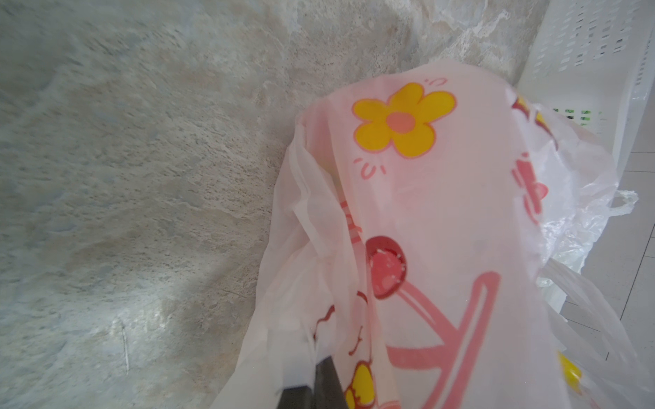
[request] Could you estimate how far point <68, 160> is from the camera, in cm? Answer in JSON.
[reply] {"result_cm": 8.3}
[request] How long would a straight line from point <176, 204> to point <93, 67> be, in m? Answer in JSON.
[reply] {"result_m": 0.055}
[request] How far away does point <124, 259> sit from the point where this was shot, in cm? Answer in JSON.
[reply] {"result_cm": 9.8}
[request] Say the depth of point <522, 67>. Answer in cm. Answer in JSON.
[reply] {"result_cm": 33.6}
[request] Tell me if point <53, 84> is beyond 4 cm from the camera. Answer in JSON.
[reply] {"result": true}
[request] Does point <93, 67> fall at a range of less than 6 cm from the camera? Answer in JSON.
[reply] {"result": false}
